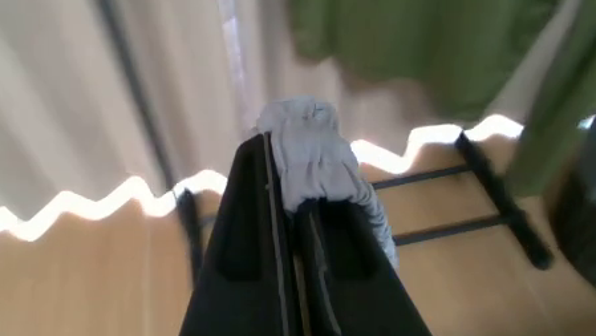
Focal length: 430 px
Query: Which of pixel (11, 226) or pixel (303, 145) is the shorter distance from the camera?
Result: Pixel (303, 145)
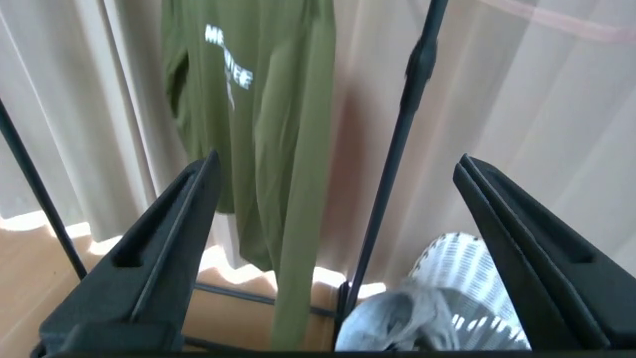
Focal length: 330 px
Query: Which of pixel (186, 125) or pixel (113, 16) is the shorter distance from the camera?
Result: Pixel (113, 16)
